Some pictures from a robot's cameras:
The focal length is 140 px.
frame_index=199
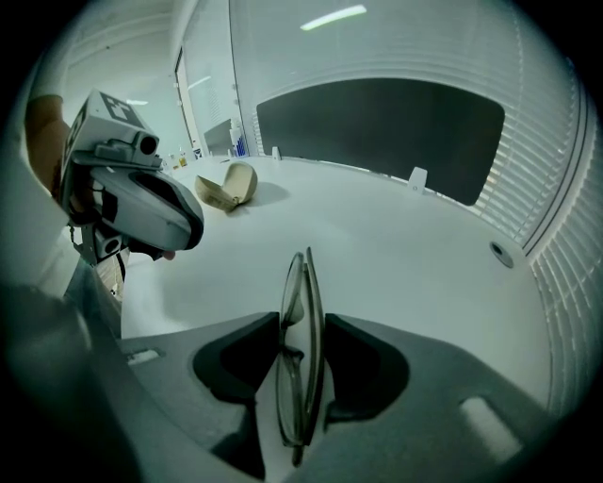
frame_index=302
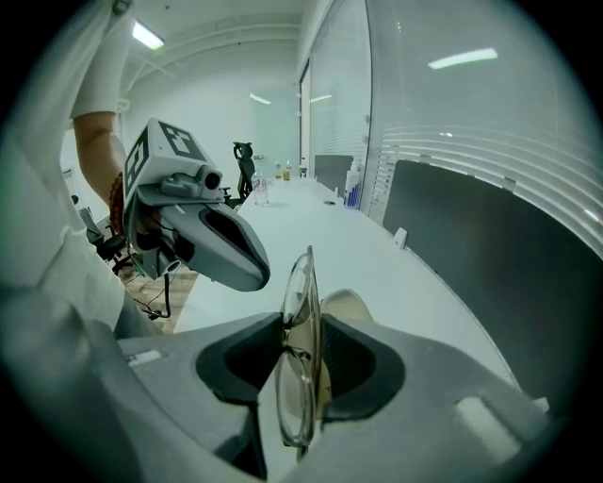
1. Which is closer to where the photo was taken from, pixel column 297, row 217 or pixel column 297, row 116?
pixel column 297, row 217
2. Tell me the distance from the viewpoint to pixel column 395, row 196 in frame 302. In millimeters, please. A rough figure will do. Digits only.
418
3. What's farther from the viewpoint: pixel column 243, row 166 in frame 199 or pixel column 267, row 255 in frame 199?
pixel column 243, row 166 in frame 199
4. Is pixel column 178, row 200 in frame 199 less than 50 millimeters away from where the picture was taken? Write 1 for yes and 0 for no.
0
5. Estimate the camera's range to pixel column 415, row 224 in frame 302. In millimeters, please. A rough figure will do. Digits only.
356
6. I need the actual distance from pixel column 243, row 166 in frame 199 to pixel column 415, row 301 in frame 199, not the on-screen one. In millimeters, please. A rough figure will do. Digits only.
363
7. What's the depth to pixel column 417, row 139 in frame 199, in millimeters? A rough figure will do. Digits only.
219
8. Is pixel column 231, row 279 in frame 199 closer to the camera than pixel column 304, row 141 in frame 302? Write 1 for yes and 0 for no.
1
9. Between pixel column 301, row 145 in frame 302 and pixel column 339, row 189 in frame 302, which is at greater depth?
pixel column 301, row 145 in frame 302
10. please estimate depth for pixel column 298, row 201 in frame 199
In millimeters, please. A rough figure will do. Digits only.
270
